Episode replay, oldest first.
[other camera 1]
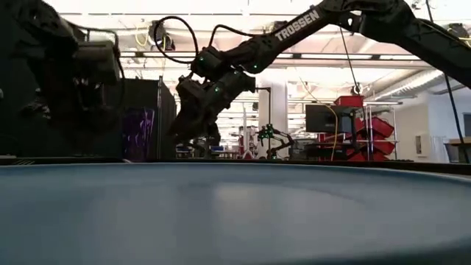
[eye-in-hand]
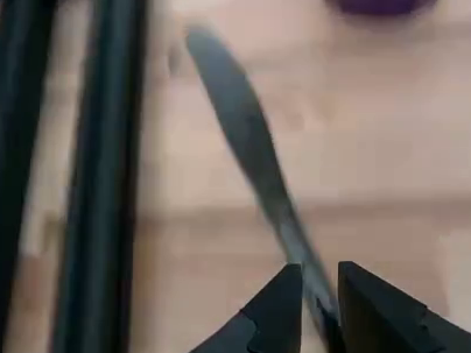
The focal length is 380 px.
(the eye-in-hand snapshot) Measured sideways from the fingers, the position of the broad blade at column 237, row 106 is 1.3 inches left.
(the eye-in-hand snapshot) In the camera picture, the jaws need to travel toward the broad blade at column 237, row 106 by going up.
